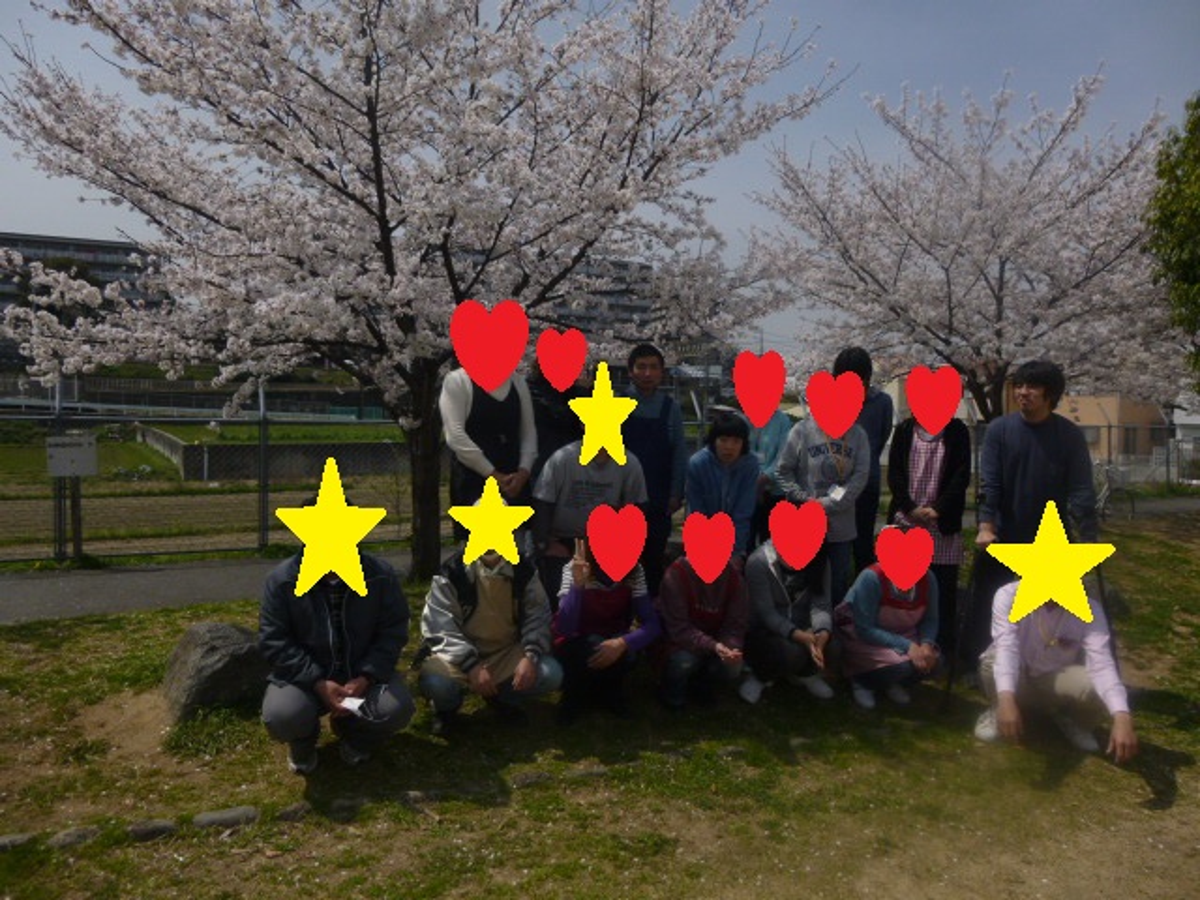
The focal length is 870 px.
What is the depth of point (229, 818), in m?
2.710
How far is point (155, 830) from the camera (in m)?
2.630
